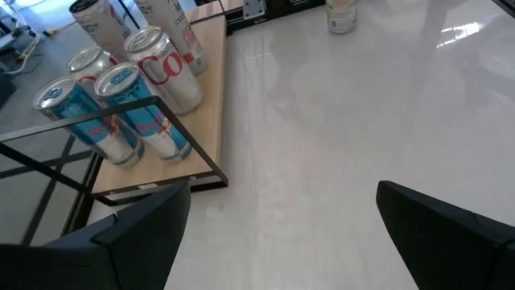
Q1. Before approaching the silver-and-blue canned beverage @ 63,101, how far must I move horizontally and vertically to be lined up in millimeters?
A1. 233mm left; 5mm up

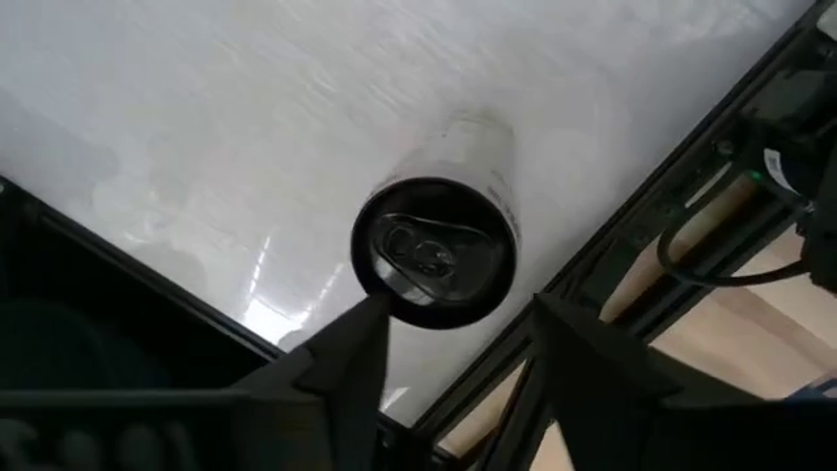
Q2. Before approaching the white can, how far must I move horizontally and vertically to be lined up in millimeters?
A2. 6mm left; 7mm up

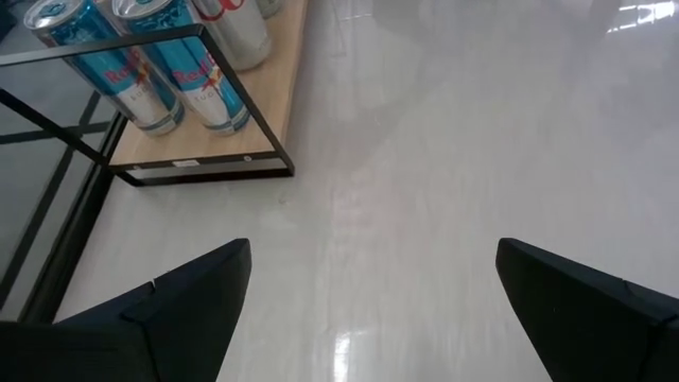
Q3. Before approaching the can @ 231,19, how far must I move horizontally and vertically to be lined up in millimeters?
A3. 122mm left; 103mm up

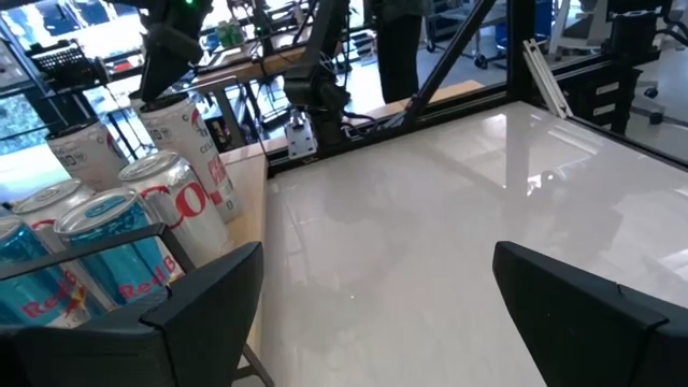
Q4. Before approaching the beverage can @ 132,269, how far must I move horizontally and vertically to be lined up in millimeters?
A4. 153mm left; 68mm down

